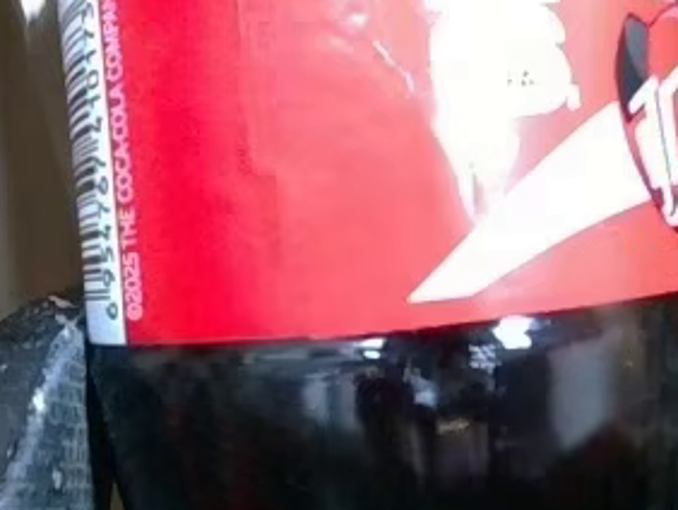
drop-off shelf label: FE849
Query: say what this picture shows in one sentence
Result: a close-up of the lower part of a cola bottle, with a red and white label above the dark bottom.
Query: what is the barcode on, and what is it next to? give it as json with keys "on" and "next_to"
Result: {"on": "red label", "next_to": "small copyright text"}
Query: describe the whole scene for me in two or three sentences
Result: it's a very close view of a bottle of dark drink with a shiny red label that has white shapes on it. a barcode and small coca-cola company print run up the label's left side. a grey, grid-textured thing sits at the lower left edge, and the background there is brownish.
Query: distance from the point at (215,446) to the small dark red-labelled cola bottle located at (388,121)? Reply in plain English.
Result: Around 28 mm, point to point.
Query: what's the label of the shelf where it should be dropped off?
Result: FE849
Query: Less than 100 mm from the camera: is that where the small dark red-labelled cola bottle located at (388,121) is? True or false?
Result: true
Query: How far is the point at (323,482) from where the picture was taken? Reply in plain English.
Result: Maybe 70 mm.
